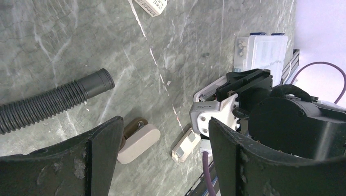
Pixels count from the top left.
Question: Does the black ribbed hose @ (52, 104) appear on the right-hand side relative to the gripper?
Answer: no

Question: How far ahead along the tool axis is the small white box @ (185, 145) from the TCP? Answer in a sentence.
Answer: The forward offset of the small white box @ (185, 145) from the gripper's fingertips along the gripper's axis is 65 mm.

Question: How far must you still advance to be level with the black ribbed hose @ (52, 104)? Answer in a sentence.
Answer: The gripper's remaining advance to be level with the black ribbed hose @ (52, 104) is 16 mm.

Question: Estimate the left/right move needed to align the gripper with the small white box @ (185, 145). Answer in a sentence.
Answer: The lateral move that lines the hand up with the small white box @ (185, 145) is 31 mm to the right.

